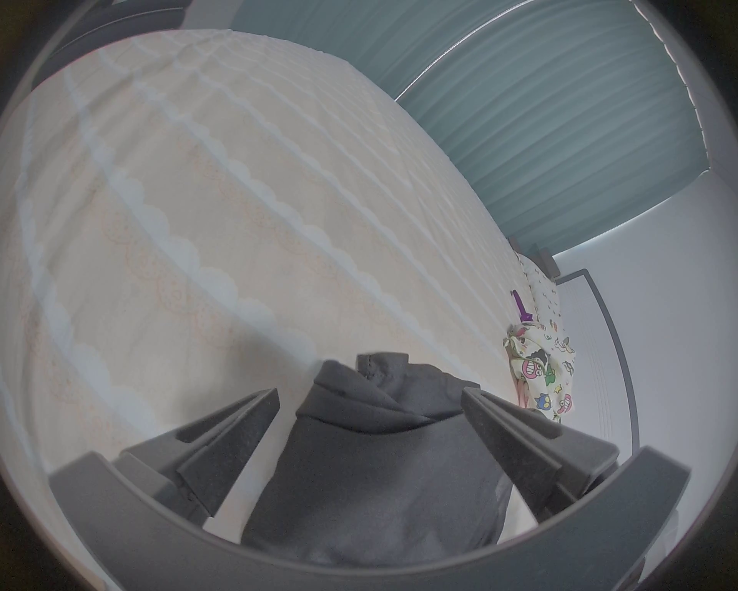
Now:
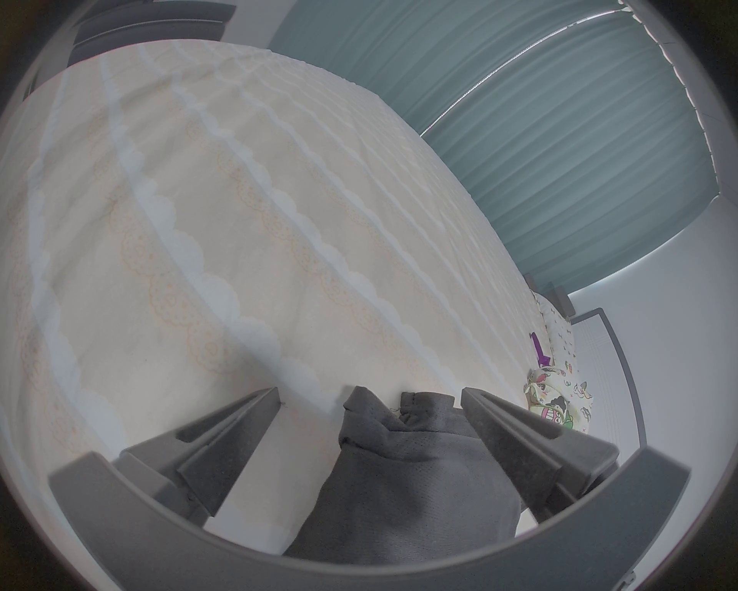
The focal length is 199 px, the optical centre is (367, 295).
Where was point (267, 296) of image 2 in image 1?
[224, 250]
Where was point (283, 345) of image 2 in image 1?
[239, 290]
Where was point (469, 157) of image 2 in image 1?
[446, 120]
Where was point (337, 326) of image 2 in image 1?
[290, 272]
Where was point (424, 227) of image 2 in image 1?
[388, 184]
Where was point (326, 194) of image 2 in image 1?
[281, 159]
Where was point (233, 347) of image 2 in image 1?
[196, 293]
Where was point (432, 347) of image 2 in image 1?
[393, 293]
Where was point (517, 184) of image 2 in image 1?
[497, 145]
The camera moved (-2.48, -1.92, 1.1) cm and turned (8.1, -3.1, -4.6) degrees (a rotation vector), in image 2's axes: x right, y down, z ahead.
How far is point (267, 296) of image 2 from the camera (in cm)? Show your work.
In image 1: (224, 250)
Lens distortion: too large to triangulate
Depth by eye: about 9.8 cm
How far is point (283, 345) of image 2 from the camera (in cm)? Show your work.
In image 1: (239, 290)
Lens distortion: too large to triangulate
Depth by eye: about 9.4 cm
